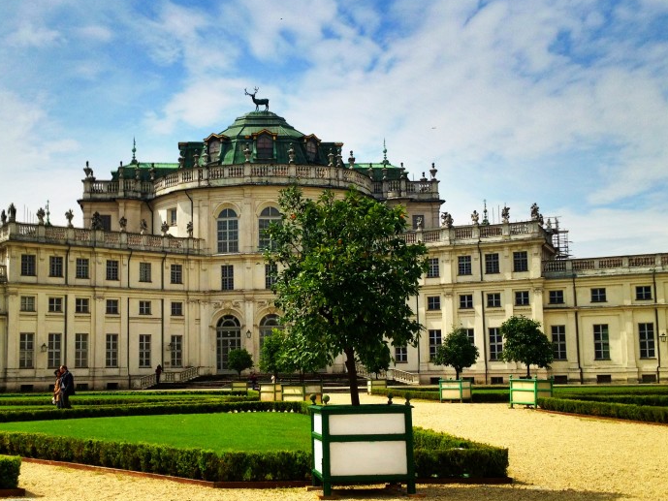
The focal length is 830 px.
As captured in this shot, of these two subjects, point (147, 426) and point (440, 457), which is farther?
point (147, 426)

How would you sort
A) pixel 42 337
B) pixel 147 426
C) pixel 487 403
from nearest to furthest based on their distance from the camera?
pixel 147 426, pixel 487 403, pixel 42 337

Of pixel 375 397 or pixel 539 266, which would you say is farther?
pixel 539 266

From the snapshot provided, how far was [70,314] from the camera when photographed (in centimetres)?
4910

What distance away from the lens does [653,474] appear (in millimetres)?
15206

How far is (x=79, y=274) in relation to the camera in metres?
50.0

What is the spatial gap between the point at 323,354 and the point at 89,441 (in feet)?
16.1

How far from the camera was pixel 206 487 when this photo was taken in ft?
43.9

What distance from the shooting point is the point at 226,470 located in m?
13.5

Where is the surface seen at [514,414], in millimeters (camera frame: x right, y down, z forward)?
(6318, 5768, 29511)

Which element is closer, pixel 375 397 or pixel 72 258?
pixel 375 397

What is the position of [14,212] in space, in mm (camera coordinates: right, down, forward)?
(-19092, -2278, 48275)

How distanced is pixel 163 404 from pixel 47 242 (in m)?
23.7

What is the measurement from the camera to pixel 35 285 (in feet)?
157

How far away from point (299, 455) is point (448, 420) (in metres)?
14.2

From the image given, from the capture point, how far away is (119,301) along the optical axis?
168 feet

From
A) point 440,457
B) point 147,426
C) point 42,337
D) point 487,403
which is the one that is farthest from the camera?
point 42,337

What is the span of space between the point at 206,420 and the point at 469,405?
14334 mm

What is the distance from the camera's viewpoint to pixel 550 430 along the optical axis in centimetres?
2340

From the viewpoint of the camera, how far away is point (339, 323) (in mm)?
15917

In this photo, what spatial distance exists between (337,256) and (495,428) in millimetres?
10493

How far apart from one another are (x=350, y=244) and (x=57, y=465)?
7.32 meters

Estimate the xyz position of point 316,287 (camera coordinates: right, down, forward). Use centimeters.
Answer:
(-33, 70, 1571)
